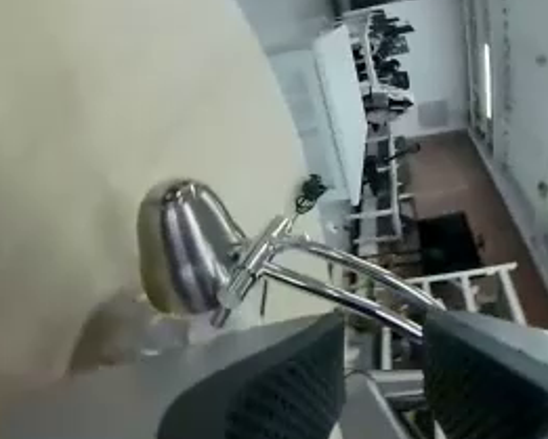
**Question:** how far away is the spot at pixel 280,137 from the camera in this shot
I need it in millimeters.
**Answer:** 581 millimeters

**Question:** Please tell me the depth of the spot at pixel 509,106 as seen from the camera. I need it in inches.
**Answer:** 153.5 inches

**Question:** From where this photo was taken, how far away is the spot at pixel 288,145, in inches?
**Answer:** 23.9 inches

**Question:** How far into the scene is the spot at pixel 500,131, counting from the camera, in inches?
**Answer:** 163.7 inches

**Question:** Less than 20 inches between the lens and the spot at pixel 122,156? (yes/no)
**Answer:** yes

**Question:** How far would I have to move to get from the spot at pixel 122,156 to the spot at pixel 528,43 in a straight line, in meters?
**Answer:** 4.860 meters

